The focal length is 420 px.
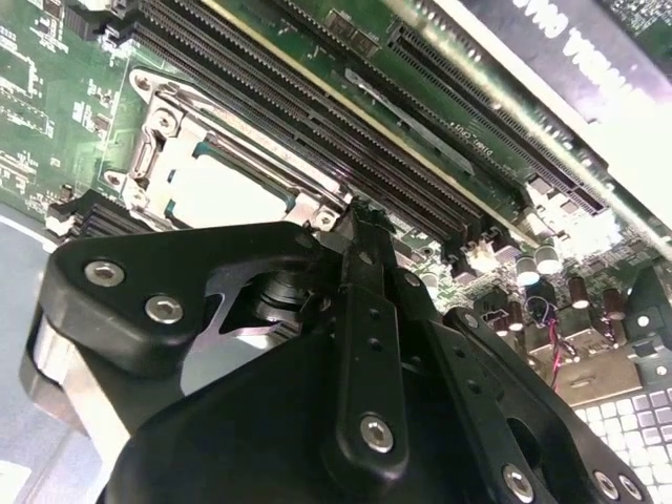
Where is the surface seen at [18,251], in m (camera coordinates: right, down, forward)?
(-0.157, 0.001, 0.205)

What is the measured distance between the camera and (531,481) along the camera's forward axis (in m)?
0.064

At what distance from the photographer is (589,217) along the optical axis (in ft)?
0.490

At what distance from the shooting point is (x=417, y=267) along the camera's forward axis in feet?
0.606

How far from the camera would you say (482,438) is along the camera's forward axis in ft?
0.224

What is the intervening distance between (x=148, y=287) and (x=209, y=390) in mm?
21

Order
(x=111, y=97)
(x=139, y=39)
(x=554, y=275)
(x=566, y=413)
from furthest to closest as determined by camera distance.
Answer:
(x=554, y=275) > (x=111, y=97) > (x=139, y=39) > (x=566, y=413)

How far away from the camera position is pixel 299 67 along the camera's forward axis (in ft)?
0.316

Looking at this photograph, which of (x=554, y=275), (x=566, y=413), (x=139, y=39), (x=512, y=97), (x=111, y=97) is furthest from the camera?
(x=554, y=275)

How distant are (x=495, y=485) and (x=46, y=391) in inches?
3.11

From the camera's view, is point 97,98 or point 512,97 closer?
point 512,97

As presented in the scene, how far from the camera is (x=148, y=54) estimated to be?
0.448ft

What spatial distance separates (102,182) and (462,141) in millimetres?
154

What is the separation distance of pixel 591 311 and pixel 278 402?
0.157 m

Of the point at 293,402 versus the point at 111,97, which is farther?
the point at 111,97

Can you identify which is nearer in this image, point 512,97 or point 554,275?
point 512,97

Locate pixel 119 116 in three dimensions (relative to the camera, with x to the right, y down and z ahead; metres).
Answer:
(-0.082, -0.051, 0.157)

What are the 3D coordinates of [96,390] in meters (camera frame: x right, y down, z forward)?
(-0.037, 0.022, 0.065)

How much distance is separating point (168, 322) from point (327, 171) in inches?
3.89

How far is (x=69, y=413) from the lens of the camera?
3.02 inches

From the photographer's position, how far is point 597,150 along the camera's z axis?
0.191ft

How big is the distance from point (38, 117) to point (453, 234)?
172mm

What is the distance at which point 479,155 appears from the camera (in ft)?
0.453
